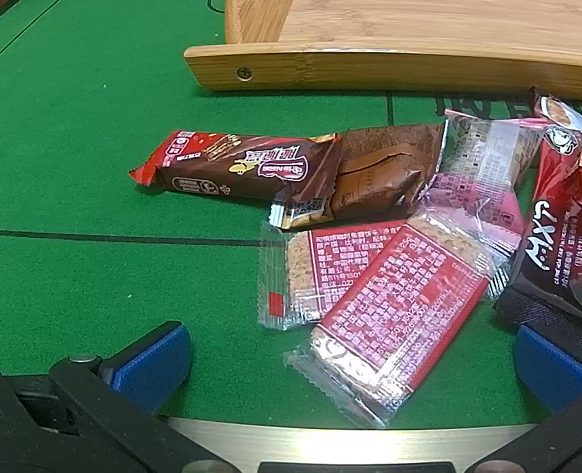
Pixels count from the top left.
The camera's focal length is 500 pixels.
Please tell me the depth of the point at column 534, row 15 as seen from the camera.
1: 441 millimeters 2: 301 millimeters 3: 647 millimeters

2

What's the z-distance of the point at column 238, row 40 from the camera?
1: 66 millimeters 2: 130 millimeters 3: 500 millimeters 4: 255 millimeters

4

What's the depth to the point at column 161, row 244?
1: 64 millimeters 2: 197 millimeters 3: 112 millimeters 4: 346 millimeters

2

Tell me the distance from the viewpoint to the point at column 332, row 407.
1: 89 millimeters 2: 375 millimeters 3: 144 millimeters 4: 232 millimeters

3

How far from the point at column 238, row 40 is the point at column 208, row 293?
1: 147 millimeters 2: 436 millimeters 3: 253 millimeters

1

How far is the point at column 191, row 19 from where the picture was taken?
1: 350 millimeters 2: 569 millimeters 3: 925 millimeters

1

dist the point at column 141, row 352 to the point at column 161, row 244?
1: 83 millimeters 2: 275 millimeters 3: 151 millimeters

1

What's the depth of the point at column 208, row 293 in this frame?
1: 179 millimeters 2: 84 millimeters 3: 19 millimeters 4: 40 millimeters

1

